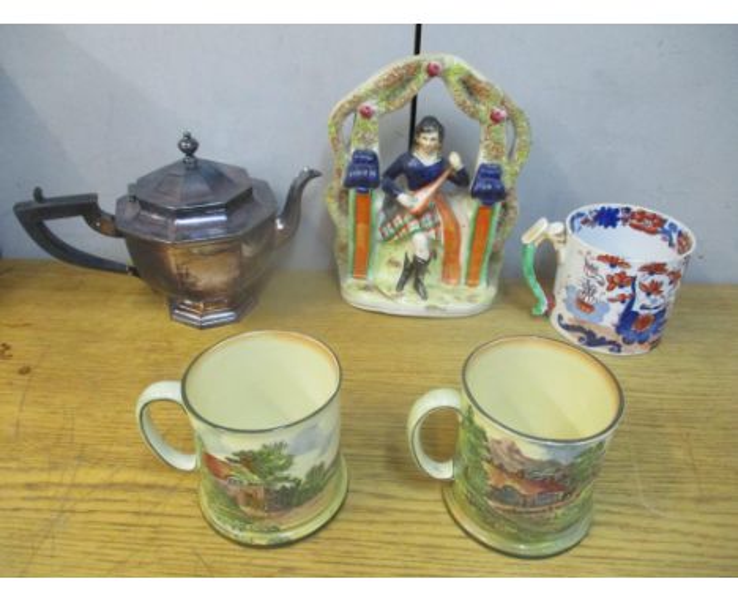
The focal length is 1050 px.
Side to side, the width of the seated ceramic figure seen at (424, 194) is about 16.4 cm.
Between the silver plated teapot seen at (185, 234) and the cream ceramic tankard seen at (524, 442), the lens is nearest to the cream ceramic tankard.
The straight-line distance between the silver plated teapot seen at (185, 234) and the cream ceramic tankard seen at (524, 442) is 34.0 cm.
